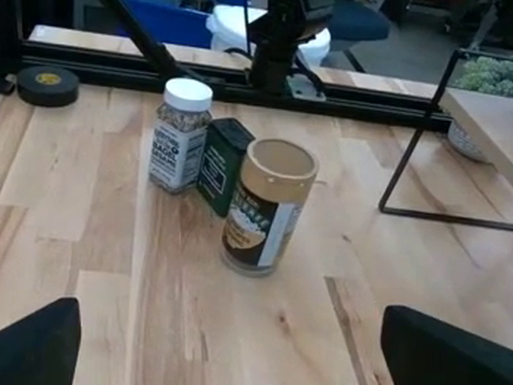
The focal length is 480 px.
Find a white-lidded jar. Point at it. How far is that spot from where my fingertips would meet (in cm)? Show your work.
Where the fingertips would meet: pixel (234, 321), depth ≈ 10.9 cm
White-lidded jar: pixel (178, 143), depth ≈ 45.9 cm
Ahead = object depth − fingertip depth = 45.9 − 10.9 = 35.0 cm
Right of the fingertips ≈ -1.9 cm
Down from the fingertips ≈ -11.2 cm
Distance = √(ahead² + right² + down²) = √(35.0² + (-1.9)² + (-11.2)²) = 36.8 cm
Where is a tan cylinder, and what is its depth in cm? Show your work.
Position in the image: (280, 165)
Edges: (238, 271), (289, 143)
Size in the image = √((289 − 238)² + (271 − 143)²) = 138 px
True size ≈ 11.9 cm
Distance = focal length × true size / size in the image = 480 × 11.9 / 138 = 41.4 cm
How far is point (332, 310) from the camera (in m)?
0.417
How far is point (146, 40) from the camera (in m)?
0.618
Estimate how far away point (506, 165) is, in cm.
36.2
